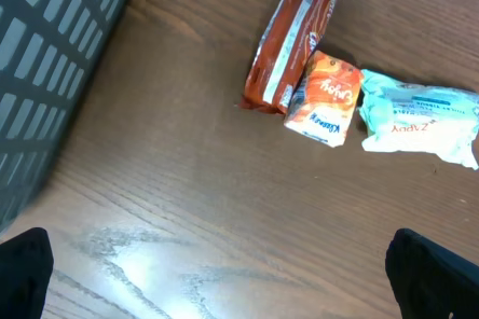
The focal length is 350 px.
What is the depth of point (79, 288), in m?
0.320
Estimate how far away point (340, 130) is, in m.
0.305
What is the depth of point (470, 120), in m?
0.296
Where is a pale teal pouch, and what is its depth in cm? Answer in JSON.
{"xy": [422, 120], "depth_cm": 30.0}
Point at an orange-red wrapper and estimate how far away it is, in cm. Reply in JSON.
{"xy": [295, 33], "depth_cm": 31.1}
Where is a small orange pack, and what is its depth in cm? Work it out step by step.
Location: (326, 98)
Edges: (310, 137), (343, 60)
Size in pixels = √((343 − 310)² + (137 − 60)²) = 84 px
Real size ≈ 7.4 cm
Depth = focal length × real size / size in pixels = 350 × 7.4 / 84 = 30.8 cm
